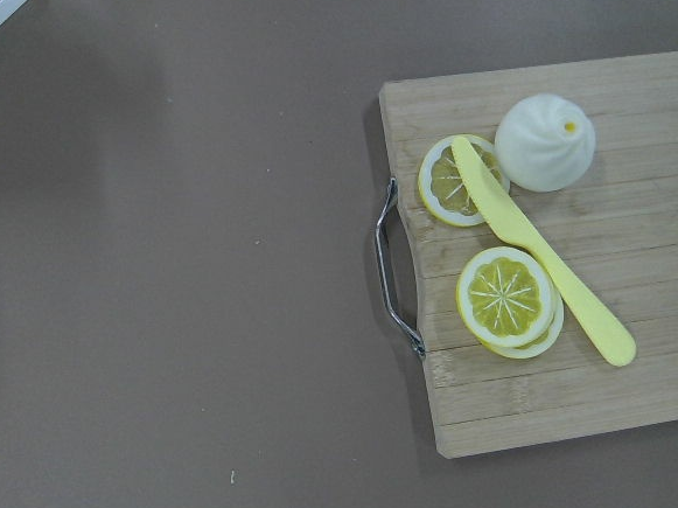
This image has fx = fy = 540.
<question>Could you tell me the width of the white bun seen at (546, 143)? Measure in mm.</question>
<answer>57 mm.</answer>
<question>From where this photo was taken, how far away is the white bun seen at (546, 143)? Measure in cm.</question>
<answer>31.4 cm.</answer>
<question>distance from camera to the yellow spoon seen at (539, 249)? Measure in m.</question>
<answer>0.333 m.</answer>
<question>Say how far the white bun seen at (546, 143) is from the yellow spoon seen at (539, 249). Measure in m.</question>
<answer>0.064 m.</answer>
